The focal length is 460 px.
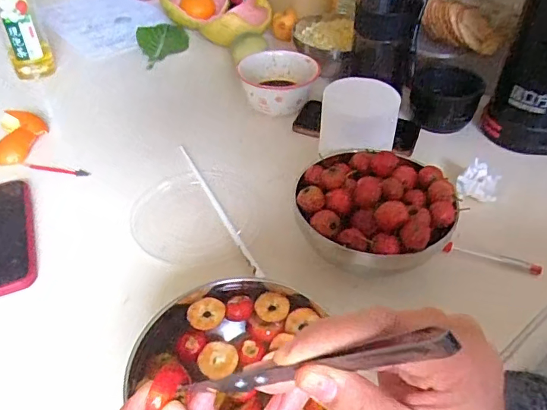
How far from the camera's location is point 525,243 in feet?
1.572

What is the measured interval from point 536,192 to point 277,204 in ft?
0.997

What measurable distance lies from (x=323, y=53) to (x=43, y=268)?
47.4cm

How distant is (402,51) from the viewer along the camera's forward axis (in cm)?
60.5

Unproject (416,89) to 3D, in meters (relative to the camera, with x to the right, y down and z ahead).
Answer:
(0.192, -0.156, 0.623)

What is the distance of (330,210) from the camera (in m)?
0.417

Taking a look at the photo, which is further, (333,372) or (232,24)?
(232,24)

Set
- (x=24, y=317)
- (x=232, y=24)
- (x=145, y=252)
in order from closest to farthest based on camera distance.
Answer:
(x=24, y=317), (x=145, y=252), (x=232, y=24)

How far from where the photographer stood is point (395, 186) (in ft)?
1.431

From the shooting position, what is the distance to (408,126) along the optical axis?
645 mm

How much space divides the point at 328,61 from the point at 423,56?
0.137m

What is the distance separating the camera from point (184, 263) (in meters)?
0.454

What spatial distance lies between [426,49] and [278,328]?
0.467 meters

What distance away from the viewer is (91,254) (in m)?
0.458

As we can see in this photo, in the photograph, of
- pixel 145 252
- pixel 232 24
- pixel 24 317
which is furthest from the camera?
pixel 232 24

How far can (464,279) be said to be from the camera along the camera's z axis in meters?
0.442

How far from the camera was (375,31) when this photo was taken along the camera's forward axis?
23.07 inches

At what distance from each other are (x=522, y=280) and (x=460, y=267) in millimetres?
58

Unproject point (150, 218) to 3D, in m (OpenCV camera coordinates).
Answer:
(-0.131, 0.014, 0.493)

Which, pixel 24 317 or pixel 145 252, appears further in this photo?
pixel 145 252

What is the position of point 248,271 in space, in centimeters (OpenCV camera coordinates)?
(-2.4, 6.3, 44.3)

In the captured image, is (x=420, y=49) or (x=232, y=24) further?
(x=232, y=24)

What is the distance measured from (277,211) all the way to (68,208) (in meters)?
0.230
